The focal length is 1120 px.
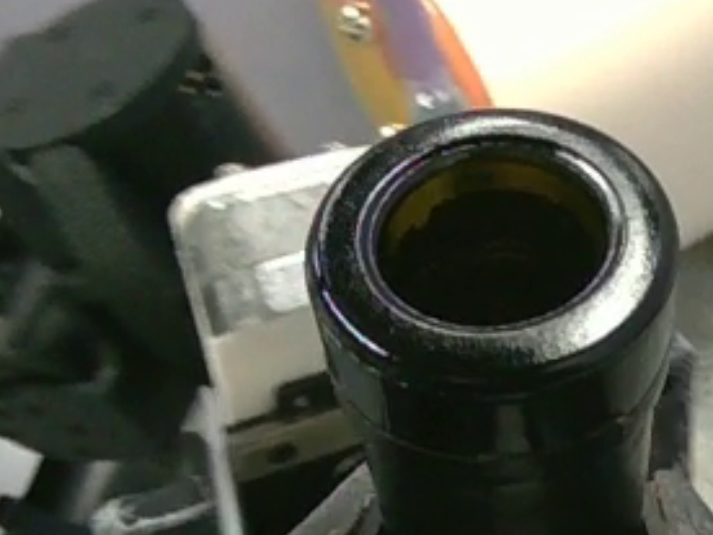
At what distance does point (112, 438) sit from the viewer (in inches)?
13.31

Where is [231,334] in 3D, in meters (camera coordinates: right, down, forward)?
(-0.022, 0.013, 0.215)

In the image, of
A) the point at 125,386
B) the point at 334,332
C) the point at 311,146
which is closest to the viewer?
the point at 334,332

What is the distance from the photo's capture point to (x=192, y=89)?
0.28 metres

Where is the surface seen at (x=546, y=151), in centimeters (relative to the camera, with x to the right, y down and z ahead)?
(1.6, -1.0, 9.6)

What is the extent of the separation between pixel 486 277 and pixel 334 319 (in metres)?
0.02

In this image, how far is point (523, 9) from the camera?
469 millimetres

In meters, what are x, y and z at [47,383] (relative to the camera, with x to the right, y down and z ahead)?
(-0.083, 0.033, 0.329)

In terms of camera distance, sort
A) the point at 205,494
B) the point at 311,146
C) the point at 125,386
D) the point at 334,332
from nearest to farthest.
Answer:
the point at 334,332 < the point at 205,494 < the point at 125,386 < the point at 311,146

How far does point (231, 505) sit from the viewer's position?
0.24 metres

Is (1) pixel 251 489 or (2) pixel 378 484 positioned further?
(1) pixel 251 489

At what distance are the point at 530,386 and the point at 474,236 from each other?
0.02 m

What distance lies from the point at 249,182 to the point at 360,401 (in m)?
0.12

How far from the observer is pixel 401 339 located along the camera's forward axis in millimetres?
87

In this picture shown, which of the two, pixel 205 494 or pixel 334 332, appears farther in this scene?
pixel 205 494

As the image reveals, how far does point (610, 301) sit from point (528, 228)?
0.02m

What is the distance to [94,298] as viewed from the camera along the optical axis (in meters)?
0.31

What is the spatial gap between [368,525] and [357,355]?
0.04 m

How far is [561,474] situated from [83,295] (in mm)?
233

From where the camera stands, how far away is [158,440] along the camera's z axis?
1.098 ft

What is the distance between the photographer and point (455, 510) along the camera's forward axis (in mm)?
99

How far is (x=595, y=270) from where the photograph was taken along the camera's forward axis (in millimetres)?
97
